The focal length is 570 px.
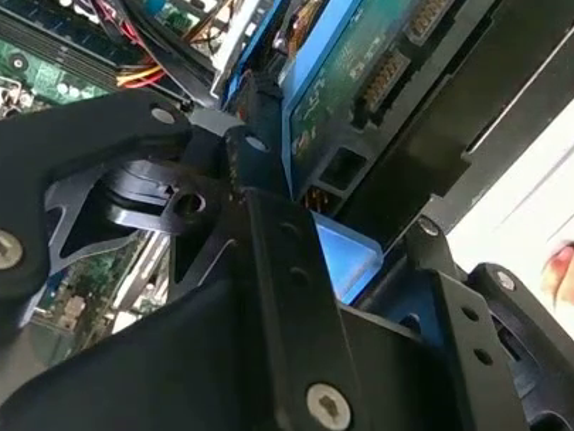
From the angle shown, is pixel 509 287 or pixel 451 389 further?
pixel 509 287

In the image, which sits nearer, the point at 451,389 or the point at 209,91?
the point at 451,389

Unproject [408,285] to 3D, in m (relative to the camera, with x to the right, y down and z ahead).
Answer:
(0.023, 0.013, 0.107)

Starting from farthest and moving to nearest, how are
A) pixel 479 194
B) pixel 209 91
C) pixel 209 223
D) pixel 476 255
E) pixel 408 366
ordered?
pixel 476 255
pixel 209 91
pixel 479 194
pixel 209 223
pixel 408 366

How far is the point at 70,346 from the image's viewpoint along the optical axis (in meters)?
0.419

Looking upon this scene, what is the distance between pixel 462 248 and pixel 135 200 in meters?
0.384

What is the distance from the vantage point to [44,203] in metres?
0.076

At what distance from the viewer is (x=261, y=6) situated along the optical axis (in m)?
0.187

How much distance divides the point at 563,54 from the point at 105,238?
0.147 meters

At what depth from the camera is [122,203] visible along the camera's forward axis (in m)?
0.102

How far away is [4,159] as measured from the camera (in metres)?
0.078

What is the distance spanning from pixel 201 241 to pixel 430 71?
55mm

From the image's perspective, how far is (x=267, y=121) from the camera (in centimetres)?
13.5

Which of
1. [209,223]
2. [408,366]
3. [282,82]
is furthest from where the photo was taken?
[282,82]

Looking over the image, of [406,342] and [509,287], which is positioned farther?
[509,287]

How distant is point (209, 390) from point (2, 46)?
1.101ft

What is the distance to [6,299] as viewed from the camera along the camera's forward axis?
62 mm

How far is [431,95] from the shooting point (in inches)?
4.33

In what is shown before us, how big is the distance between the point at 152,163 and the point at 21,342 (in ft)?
0.129

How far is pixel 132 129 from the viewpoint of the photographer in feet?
0.321

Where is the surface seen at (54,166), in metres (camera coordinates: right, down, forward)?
(-0.034, -0.007, 0.081)

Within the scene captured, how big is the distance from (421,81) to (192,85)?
178 mm

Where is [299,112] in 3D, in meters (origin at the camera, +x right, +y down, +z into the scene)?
(0.003, -0.025, 0.138)
